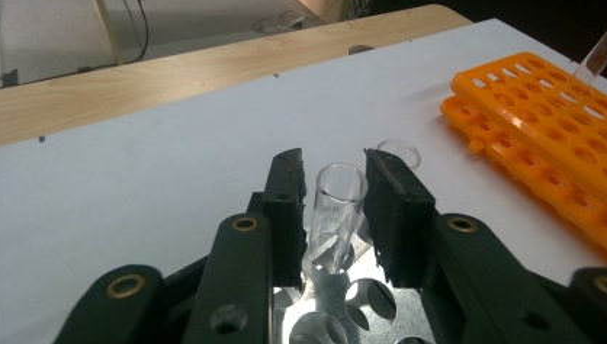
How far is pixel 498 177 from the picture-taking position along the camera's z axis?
10.51 inches

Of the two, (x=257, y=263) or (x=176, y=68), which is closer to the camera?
(x=257, y=263)

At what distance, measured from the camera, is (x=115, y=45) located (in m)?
1.362

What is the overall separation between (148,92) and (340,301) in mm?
291

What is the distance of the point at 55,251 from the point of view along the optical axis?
0.586 ft

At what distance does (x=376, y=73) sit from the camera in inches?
13.55

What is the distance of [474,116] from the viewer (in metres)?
0.280

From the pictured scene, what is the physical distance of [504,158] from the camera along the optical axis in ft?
0.838

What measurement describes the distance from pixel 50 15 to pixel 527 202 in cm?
215.2

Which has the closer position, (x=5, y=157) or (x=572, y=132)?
(x=5, y=157)

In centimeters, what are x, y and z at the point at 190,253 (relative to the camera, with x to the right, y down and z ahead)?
(-6.8, 4.9, 18.9)

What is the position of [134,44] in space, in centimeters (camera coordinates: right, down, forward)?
(-79.3, -59.9, 146.1)

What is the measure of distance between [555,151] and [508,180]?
0.048 metres

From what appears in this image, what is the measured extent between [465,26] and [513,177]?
28.9 cm

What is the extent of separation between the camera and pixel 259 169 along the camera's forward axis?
0.781 ft

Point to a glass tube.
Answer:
(336, 215)

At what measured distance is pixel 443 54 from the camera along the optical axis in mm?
392

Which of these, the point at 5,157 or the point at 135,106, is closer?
the point at 5,157
